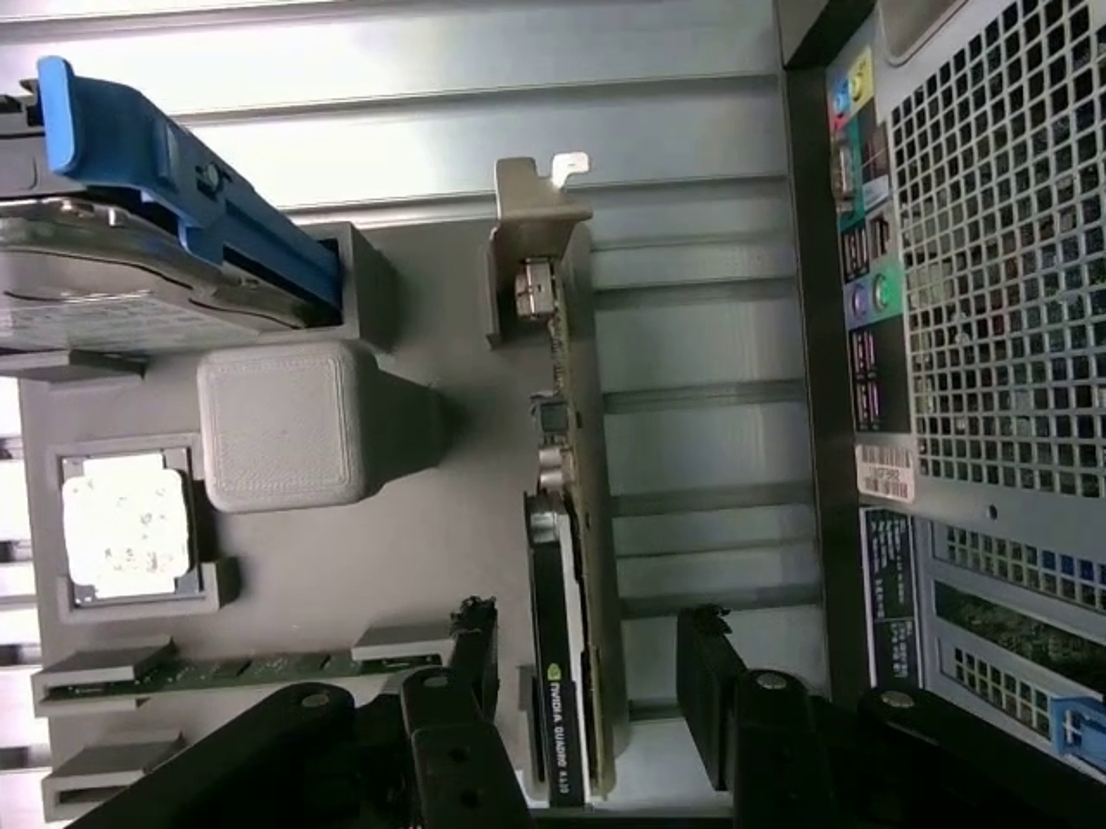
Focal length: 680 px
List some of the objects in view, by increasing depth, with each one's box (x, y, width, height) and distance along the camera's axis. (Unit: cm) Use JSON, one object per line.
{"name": "gray component fixture board", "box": [22, 221, 531, 537], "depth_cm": 25.5}
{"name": "gray component fixture board", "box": [0, 0, 826, 808], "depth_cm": 26.0}

